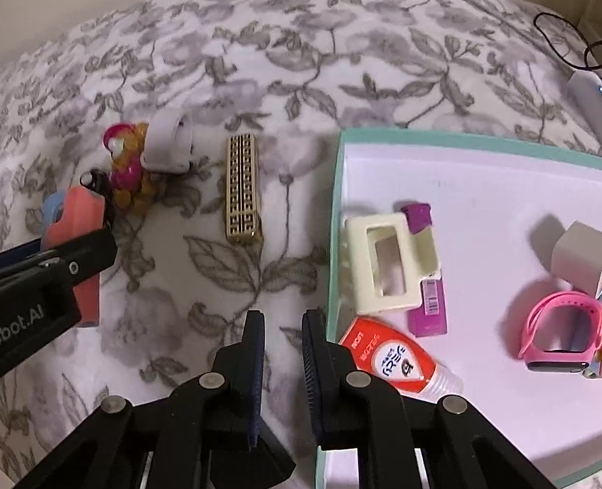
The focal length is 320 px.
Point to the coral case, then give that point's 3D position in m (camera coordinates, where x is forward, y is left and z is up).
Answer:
(78, 219), at (0.122, 0.104, 0.011)

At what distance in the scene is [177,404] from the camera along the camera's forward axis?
6.6cm

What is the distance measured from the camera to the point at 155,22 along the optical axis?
324 millimetres

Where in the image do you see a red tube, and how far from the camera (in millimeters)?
(388, 358), 150 millimeters

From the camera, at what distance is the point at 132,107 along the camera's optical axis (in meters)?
0.263

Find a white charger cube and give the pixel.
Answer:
(588, 255)

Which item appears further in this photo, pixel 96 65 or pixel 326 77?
pixel 96 65

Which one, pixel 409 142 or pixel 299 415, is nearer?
pixel 299 415

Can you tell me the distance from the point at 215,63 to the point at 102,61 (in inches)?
7.78

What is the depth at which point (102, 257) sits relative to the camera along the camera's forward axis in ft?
0.404

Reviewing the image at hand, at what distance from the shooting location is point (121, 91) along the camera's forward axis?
10.80 inches

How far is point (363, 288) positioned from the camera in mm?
154

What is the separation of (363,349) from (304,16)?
0.328 metres

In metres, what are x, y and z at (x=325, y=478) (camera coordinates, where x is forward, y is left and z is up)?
(0.143, -0.016, -0.131)

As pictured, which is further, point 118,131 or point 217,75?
point 217,75

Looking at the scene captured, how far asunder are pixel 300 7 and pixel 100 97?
251mm

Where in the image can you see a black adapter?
[255, 466]

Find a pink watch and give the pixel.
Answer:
(565, 339)

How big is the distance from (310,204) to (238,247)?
2.17 inches

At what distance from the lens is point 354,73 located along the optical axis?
24.1cm

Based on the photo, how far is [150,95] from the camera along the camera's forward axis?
265mm

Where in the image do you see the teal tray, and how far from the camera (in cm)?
[335,245], 16.8 cm

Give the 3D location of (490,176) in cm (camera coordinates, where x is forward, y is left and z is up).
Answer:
(19.8, -13.8, 4.8)
